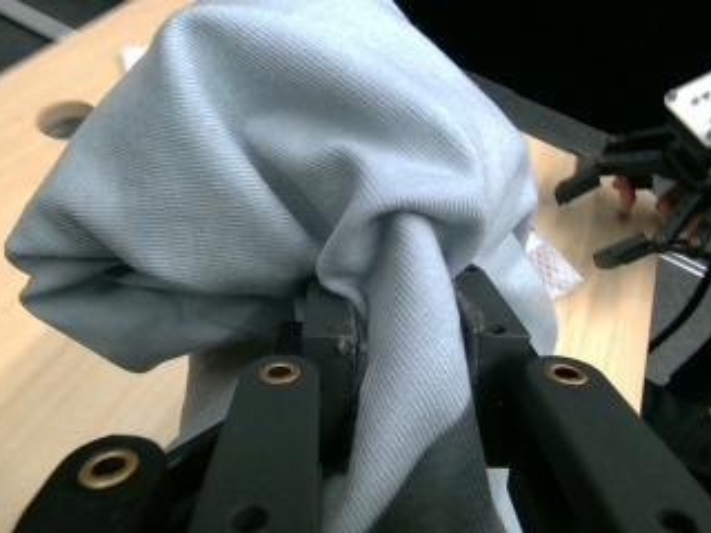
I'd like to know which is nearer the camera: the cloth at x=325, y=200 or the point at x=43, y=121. the cloth at x=325, y=200
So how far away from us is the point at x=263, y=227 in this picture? 95 mm
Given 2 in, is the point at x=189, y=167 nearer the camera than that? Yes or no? no
